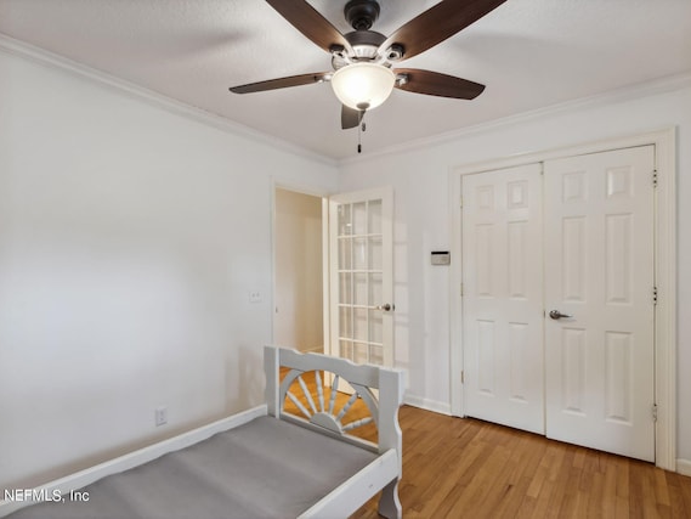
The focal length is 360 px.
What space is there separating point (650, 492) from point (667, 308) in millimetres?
1077

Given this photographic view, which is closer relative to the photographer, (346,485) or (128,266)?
(346,485)

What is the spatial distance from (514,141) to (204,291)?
264 cm

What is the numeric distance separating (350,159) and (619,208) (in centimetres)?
236

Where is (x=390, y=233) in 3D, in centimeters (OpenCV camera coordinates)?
(42, -24, 338)

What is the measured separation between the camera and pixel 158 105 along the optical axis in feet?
7.81

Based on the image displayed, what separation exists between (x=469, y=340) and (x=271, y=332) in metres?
1.69

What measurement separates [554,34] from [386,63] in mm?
886

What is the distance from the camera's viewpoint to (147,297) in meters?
2.31

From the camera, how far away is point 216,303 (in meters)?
2.71

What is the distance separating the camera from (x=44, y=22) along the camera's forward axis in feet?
5.42

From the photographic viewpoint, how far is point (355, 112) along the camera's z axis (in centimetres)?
192

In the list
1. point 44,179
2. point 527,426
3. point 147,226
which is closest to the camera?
point 44,179

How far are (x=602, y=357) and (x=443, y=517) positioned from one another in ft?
5.07

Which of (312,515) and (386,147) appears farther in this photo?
(386,147)

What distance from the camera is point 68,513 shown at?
49.7 inches

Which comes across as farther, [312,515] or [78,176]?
[78,176]

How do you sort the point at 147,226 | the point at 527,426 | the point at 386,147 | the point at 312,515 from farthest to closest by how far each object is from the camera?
the point at 386,147, the point at 527,426, the point at 147,226, the point at 312,515

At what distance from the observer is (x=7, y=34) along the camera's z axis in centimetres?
172

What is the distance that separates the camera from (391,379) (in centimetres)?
173

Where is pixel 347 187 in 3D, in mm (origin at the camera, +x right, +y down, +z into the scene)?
(24, -770, 3830)

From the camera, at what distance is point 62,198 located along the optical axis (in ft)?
6.45

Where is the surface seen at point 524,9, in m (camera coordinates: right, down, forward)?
(0.78, -1.10, 1.57)
